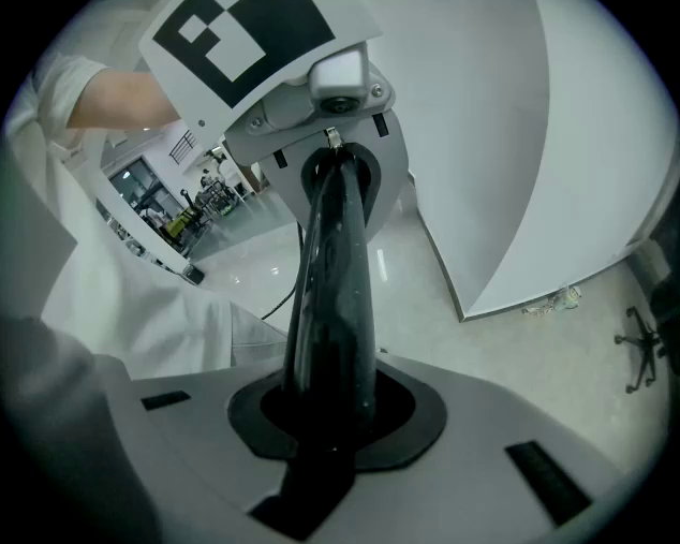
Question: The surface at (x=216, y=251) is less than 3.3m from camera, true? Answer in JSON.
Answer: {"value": true}

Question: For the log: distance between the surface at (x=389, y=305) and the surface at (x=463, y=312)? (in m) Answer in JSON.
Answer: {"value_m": 0.453}

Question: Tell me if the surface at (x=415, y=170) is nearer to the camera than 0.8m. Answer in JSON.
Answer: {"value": false}

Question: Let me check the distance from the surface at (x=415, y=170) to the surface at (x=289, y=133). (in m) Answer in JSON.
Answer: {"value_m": 1.400}

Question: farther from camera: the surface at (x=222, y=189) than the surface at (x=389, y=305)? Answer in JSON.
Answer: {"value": true}

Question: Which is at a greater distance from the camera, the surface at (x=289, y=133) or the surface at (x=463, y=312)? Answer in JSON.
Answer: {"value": "surface at (x=463, y=312)"}

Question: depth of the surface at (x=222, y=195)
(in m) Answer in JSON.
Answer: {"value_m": 3.053}

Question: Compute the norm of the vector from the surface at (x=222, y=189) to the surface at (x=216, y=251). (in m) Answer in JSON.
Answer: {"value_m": 2.196}

